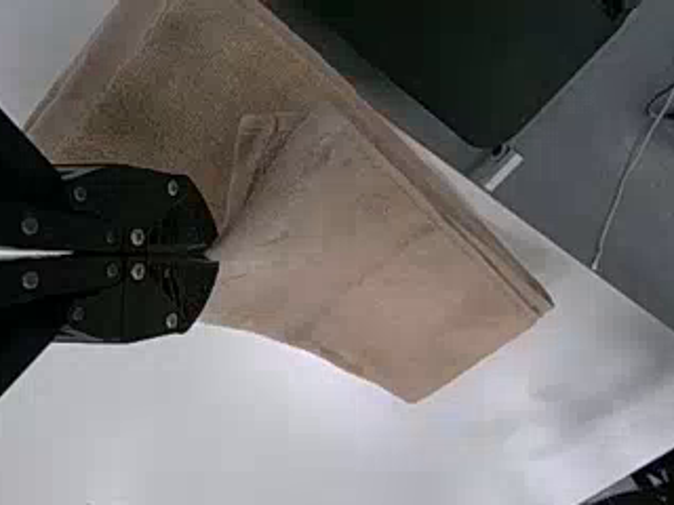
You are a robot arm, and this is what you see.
The point at (588, 432) or the point at (641, 148), which one's closer?
Options: the point at (588, 432) | the point at (641, 148)
the point at (588, 432)
If you measured from the camera, how much farther would the point at (338, 45) be than the point at (258, 419)?
Options: 14.8 in | 21.9 in
21.9 in
So how far away from us is the point at (506, 114) in this picture?
Options: 60.6 in | 9.5 in | 32.6 in | 17.6 in
32.6 in
i need the depth for the point at (565, 442)
Options: 26.1 in | 50.2 in | 13.6 in | 96.4 in
26.1 in
Camera-to-point at (5, 30) range?
Options: 9.8 in | 4.5 in
9.8 in
How far would I have to move to get from the point at (565, 442) to the point at (5, 30) in a straight line?
Options: 21.3 in | 14.8 in | 30.6 in | 10.3 in
30.6 in
From the point at (258, 419), how far is the point at (506, 114)?
Options: 26.7 in | 50.4 in
26.7 in
